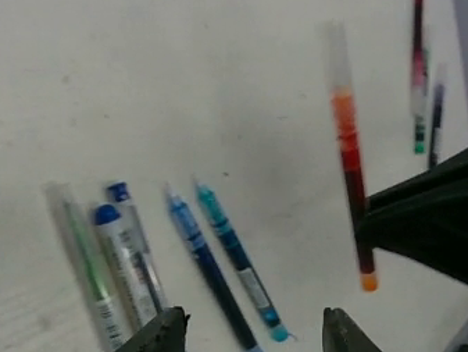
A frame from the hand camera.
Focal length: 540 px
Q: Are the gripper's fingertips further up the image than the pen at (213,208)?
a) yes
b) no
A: b
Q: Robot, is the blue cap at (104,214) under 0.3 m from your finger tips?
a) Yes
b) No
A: a
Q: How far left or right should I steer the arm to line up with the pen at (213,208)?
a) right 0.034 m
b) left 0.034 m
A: b
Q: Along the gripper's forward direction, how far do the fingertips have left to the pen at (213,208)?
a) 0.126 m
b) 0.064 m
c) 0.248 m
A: a
